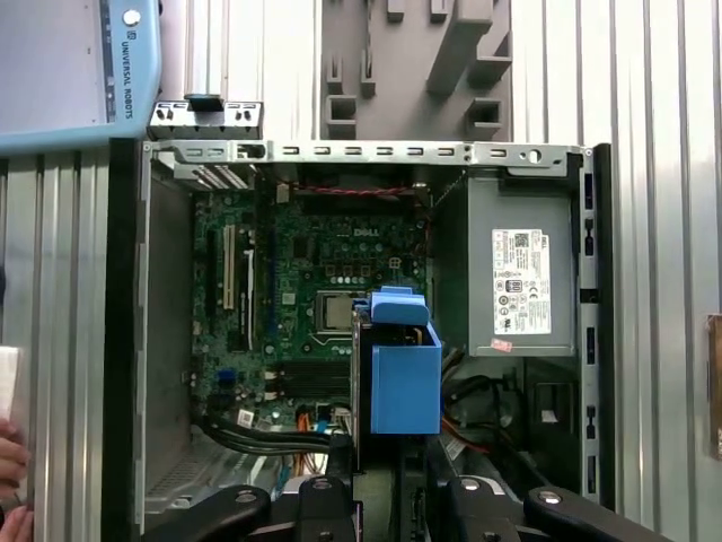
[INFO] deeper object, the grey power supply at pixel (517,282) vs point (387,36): Point (387,36)
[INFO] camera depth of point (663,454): 48.7cm
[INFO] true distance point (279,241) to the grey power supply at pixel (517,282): 24.7cm
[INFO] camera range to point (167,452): 39.2cm
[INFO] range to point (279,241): 46.7cm
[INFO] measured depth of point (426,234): 47.1cm
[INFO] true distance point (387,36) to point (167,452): 47.5cm
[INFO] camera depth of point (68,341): 47.7cm
